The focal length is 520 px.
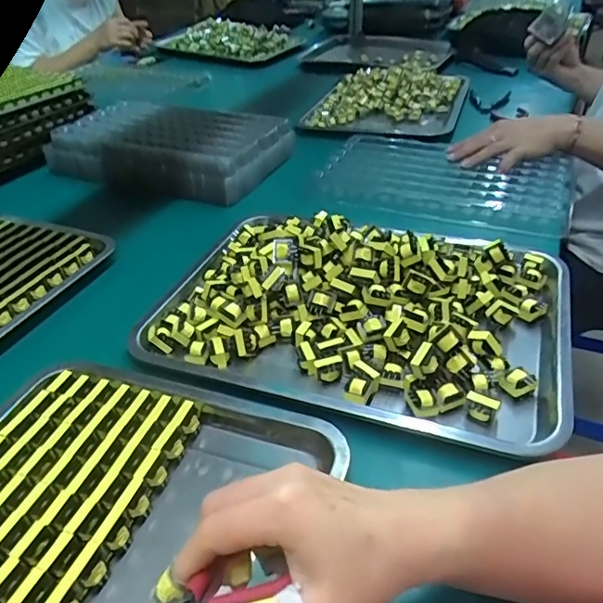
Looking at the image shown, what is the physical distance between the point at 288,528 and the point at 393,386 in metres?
0.231

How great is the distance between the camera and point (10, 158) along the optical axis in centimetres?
86.4

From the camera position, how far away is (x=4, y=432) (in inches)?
16.04

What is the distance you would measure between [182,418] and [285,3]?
6.110ft

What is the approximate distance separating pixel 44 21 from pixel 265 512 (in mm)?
1569

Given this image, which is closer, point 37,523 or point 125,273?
point 37,523

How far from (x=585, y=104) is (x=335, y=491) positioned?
1010 mm

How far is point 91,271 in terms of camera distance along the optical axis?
627mm

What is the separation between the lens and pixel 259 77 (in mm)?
1428

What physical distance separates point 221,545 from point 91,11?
65.57 inches

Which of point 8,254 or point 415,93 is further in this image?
point 415,93

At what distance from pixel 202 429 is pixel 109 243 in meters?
0.325

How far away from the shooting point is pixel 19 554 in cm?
33.0

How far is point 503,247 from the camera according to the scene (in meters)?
0.553

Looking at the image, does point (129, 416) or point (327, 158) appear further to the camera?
point (327, 158)

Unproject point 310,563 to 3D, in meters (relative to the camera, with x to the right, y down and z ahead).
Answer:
(0.004, 0.114, 0.227)

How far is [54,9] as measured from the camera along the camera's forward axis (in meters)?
1.402

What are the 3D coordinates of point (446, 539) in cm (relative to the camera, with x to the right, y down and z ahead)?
(6.9, 11.4, 24.8)

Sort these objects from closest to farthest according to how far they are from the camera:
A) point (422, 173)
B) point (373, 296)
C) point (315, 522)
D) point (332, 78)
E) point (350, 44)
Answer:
point (315, 522) < point (373, 296) < point (422, 173) < point (332, 78) < point (350, 44)

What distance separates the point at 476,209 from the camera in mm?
678

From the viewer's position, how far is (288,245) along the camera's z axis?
508mm

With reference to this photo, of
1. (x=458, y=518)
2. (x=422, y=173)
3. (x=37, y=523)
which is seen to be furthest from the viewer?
(x=422, y=173)

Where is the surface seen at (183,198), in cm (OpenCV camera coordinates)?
(-17.8, -15.4, 78.2)
